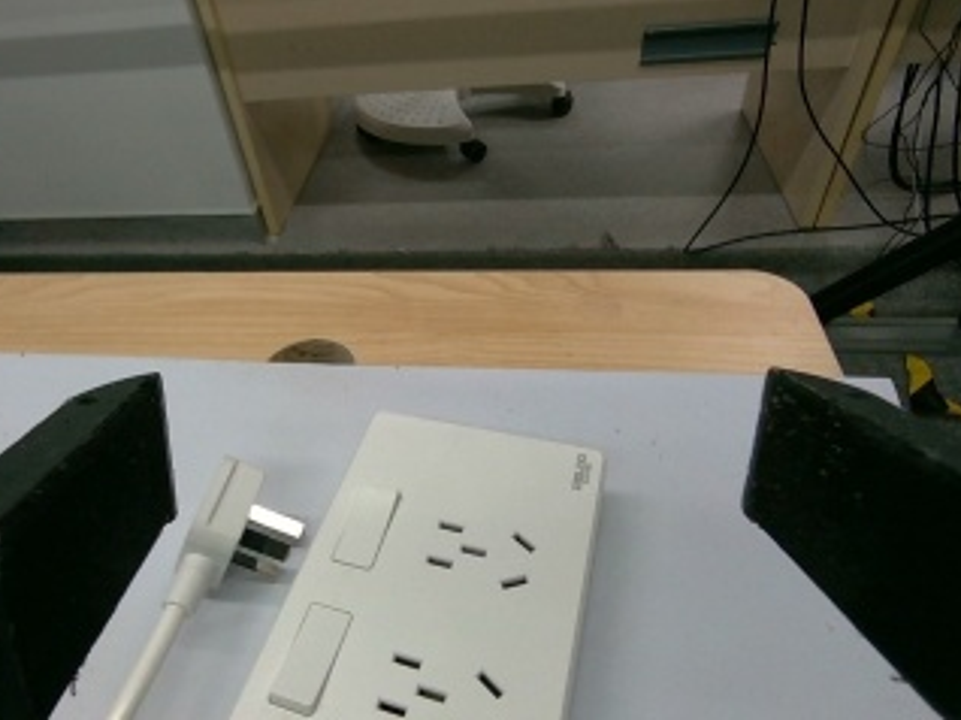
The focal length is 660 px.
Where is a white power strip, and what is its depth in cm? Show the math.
Position in the image: (427, 630)
Edges: (306, 565), (581, 609)
Apparent size = sqrt((581 - 306)^2 + (609 - 565)^2) = 278 px
Physical size: about 8.4 cm
Depth = focal length * physical size / apparent size = 660 * 8.4 / 278 = 19.9 cm
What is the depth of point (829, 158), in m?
1.277
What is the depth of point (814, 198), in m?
1.335
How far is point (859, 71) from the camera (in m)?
1.150
